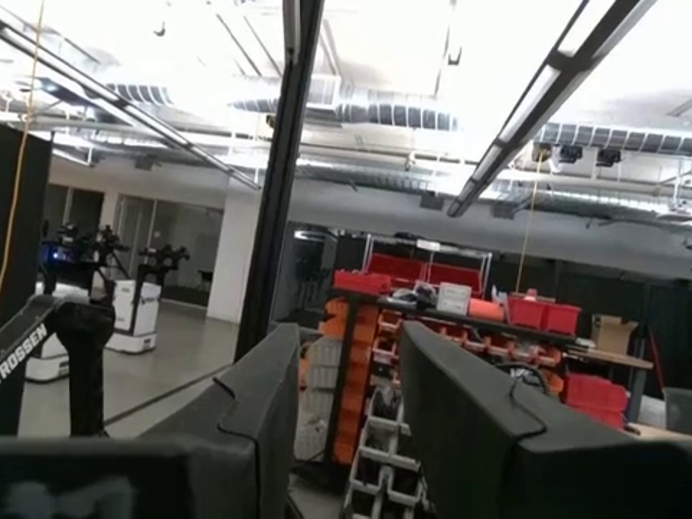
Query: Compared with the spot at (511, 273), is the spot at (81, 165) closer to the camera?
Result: No.
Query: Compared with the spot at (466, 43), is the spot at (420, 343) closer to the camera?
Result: Yes.
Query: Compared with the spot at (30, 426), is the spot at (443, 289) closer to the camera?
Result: Yes.
